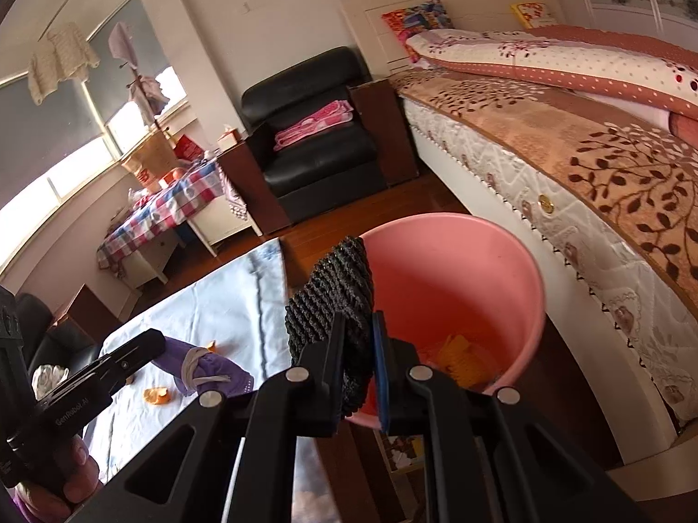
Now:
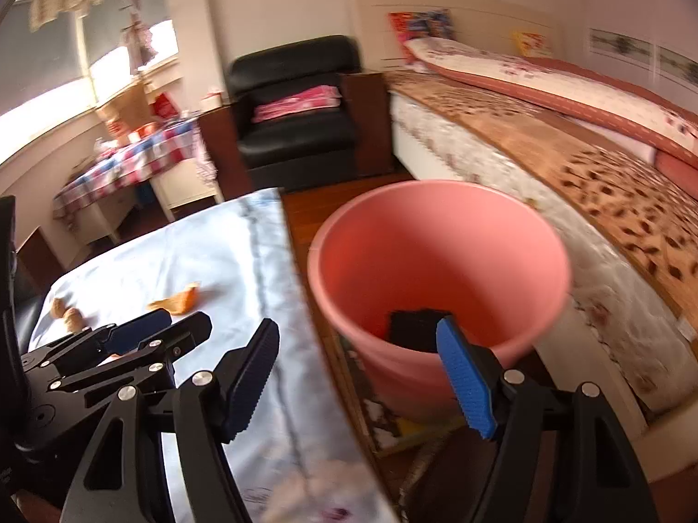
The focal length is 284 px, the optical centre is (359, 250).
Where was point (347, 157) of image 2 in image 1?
[371, 169]
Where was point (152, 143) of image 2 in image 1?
[181, 188]
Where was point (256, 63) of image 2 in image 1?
[265, 91]
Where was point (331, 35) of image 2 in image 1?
[332, 49]
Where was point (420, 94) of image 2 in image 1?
[425, 95]
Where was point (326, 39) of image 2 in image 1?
[328, 54]
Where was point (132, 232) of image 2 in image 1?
[179, 270]
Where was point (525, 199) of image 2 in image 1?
[538, 198]
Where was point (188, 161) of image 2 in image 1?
[219, 198]
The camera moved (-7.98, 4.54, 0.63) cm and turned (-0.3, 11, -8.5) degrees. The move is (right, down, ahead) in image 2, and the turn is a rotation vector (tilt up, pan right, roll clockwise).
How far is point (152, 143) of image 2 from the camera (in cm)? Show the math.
Match in image 1: (181, 188)
Lens distortion: too large to triangulate
Depth ≈ 107.5 cm
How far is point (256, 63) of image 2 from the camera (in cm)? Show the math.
Match in image 1: (265, 91)
Lens distortion: too large to triangulate
Depth ≈ 137.8 cm
